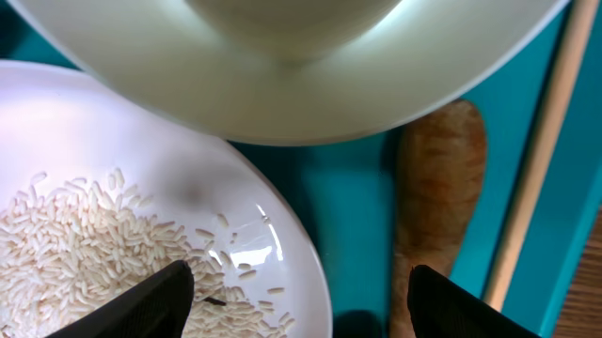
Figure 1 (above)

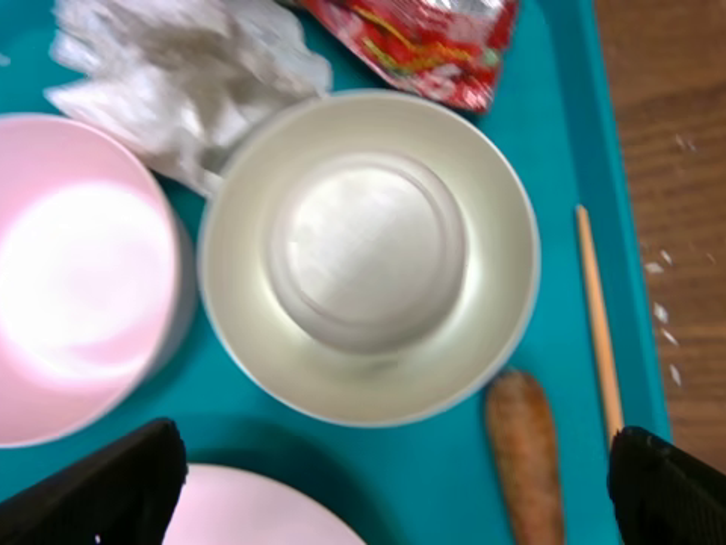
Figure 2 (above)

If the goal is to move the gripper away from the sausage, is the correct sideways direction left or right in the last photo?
left
